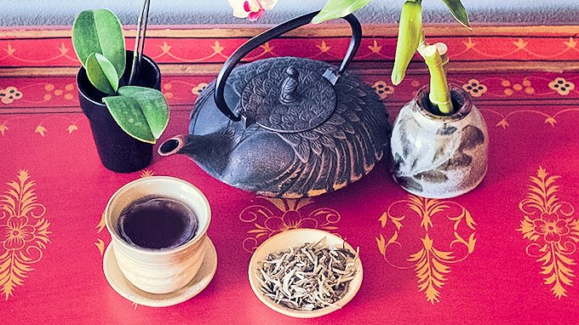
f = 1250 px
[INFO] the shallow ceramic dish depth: 1021 millimeters
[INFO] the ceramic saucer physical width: 82 millimeters
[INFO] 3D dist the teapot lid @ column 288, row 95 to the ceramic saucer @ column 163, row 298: 193 millimeters
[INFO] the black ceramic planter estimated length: 102 millimeters
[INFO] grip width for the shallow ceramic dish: 91 millimeters
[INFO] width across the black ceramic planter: 66 millimeters
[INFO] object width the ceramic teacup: 73 millimeters
